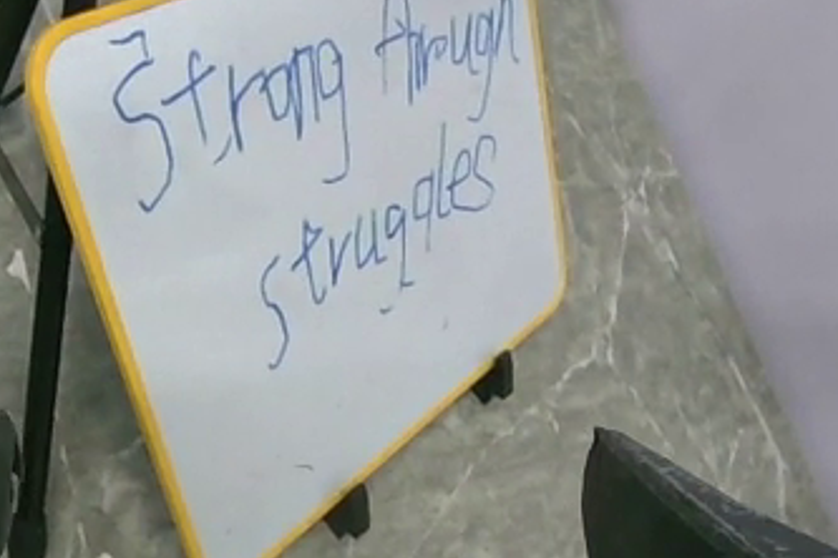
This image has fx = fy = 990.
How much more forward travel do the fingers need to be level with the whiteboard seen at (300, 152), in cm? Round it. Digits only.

29

